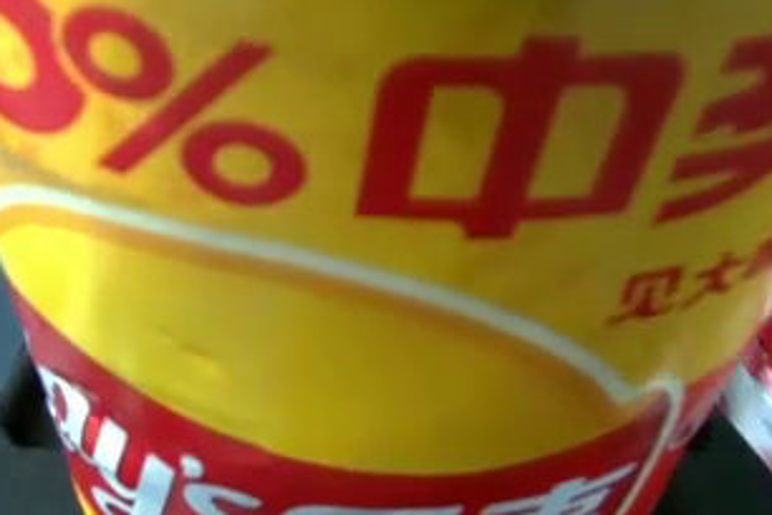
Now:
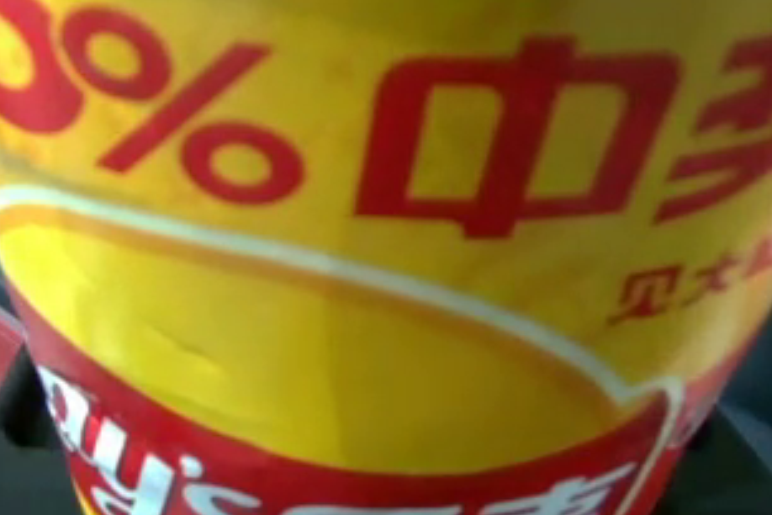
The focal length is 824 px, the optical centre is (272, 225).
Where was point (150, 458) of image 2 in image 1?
on the gripper
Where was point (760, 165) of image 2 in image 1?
on the gripper
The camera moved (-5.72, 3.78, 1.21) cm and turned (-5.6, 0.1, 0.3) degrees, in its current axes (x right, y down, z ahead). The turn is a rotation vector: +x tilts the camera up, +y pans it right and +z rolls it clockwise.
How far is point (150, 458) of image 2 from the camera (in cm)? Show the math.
Match in image 1: it moves with the camera, so can't triangulate
Estimated depth ~ 6.0 cm
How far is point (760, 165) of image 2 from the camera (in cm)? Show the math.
Match in image 1: it moves with the camera, so can't triangulate
Estimated depth ~ 4.3 cm
